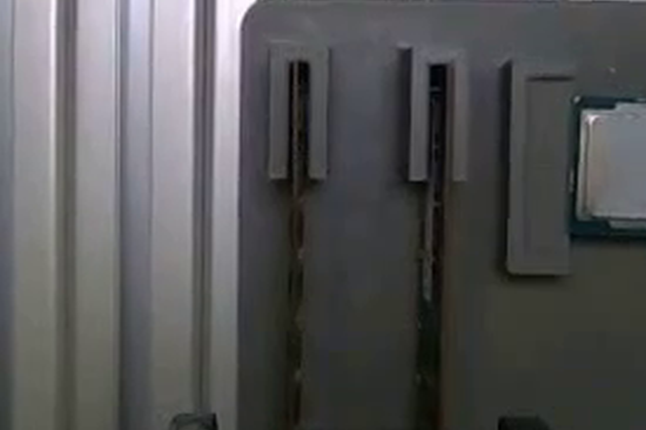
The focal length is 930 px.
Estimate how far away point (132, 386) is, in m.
0.266
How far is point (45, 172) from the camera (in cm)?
26.3
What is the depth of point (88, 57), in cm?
26.2
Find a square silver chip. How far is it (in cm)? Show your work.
Location: (637, 179)
Edges: (635, 231), (642, 102)
Size in the image = sqrt((642 - 635)^2 + (231 - 102)^2) = 129 px
Real size: about 3.4 cm
Depth = focal length * real size / size in the image = 930 * 3.4 / 129 = 24.5 cm
